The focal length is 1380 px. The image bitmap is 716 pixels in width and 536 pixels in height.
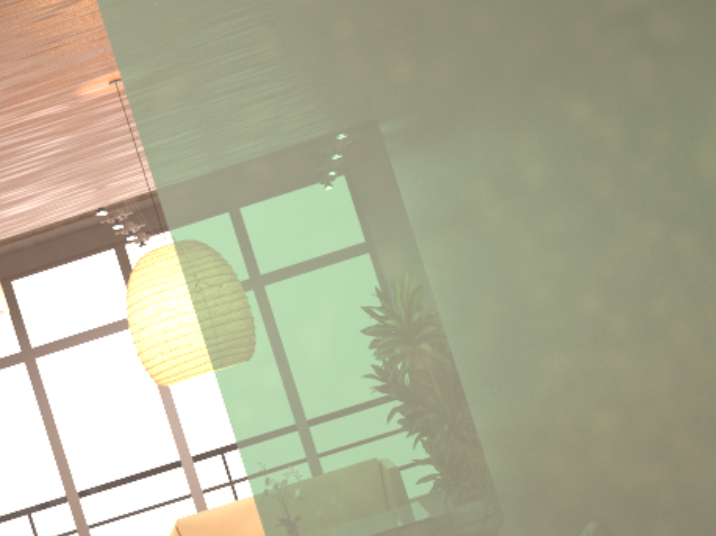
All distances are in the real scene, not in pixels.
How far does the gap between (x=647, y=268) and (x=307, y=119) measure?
1.67 feet

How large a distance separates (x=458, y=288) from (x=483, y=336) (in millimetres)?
75

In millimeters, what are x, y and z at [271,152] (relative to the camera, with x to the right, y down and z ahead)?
(-121, -160, 1925)

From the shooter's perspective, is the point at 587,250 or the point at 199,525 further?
the point at 199,525

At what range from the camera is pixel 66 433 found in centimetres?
1145

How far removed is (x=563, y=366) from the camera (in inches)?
75.8

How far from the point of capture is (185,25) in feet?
6.34

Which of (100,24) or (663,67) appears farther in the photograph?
(100,24)

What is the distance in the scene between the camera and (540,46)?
6.41 ft

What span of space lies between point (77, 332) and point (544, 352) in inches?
392

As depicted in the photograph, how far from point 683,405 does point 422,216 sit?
0.44m

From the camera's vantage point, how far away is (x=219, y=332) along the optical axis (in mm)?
1903

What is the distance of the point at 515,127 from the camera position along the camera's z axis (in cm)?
195

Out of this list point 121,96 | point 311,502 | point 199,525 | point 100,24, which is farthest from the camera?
point 199,525

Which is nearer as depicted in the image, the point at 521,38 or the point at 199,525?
the point at 521,38

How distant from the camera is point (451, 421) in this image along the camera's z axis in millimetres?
1912

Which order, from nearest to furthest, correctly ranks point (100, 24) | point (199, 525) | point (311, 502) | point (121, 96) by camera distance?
point (311, 502) → point (100, 24) → point (121, 96) → point (199, 525)

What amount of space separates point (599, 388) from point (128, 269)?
9.90 m

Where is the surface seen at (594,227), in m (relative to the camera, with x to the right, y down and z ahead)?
(0.32, -0.05, 1.94)

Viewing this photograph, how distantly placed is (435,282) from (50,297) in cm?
998

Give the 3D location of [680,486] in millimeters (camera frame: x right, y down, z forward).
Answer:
(436, 299, 1921)

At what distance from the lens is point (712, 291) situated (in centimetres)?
194

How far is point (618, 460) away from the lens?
1.92 metres
